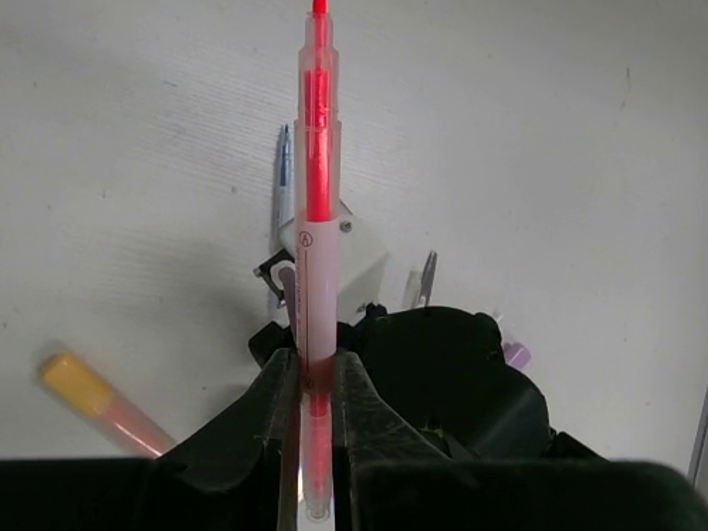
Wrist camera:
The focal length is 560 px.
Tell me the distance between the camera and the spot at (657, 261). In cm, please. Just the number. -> 63.2
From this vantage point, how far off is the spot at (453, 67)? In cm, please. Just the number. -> 48.6
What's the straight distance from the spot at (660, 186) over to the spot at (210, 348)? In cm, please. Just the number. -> 51.7
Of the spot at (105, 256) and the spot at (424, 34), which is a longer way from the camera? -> spot at (424, 34)
